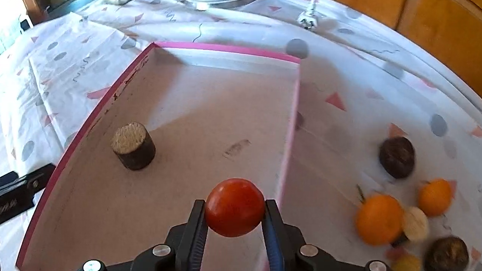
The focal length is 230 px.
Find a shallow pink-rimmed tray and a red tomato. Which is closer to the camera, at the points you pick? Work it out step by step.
Shallow pink-rimmed tray: pixel (217, 108), depth ≈ 23.0 cm
Red tomato: pixel (236, 203), depth ≈ 10.5 cm
Comparison: 10.5 < 23.0
Closer: red tomato
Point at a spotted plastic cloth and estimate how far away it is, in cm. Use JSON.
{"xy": [368, 85], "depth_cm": 25.3}
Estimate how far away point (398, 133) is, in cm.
21.8
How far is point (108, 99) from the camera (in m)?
0.22
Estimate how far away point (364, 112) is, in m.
0.23
